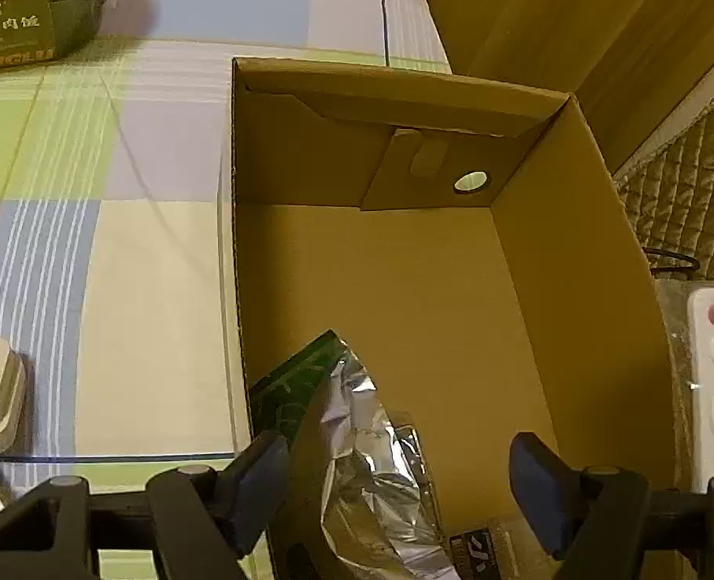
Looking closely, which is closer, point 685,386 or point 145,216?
point 685,386

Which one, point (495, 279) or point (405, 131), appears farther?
point (495, 279)

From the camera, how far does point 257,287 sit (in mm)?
370

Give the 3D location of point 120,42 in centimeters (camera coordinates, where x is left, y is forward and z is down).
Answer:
(20.4, 44.0, -20.9)

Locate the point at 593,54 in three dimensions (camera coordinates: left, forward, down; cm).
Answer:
(-30.7, 68.8, -31.4)

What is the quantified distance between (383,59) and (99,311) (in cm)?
33.7

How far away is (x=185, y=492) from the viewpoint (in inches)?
3.64

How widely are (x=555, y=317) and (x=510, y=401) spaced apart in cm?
6.4

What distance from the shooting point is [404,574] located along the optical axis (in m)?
0.220

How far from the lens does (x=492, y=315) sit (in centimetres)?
40.7

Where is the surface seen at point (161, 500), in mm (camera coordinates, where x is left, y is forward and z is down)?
(33, 89, 34)

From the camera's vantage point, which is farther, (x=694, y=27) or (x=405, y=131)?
(x=694, y=27)

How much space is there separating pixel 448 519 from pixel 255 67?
0.915ft

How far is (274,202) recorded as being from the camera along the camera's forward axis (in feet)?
1.307

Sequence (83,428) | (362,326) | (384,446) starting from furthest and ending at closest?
(362,326) → (83,428) → (384,446)

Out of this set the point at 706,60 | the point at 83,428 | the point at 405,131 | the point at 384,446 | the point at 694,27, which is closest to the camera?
the point at 384,446

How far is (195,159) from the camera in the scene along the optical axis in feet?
1.334

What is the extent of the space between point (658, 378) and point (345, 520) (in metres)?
0.179

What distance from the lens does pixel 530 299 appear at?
40.1cm

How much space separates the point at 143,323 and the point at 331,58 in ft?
0.952

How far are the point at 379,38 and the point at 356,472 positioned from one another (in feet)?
1.386

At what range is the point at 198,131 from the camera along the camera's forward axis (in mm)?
419

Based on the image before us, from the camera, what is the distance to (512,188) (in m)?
0.416
